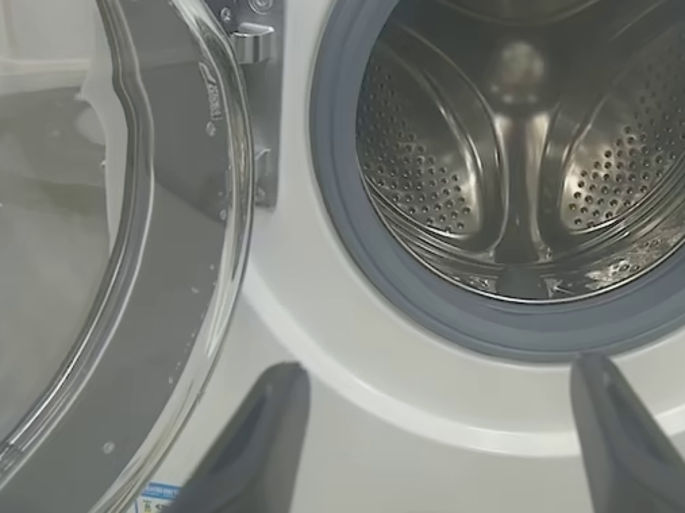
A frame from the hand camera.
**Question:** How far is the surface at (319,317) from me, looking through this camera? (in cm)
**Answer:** 48.1

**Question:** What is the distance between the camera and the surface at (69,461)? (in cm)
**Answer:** 33.8

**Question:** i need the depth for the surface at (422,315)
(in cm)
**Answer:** 46.9

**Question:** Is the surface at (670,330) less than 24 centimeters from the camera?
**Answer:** no

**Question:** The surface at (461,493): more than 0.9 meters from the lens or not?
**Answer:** no

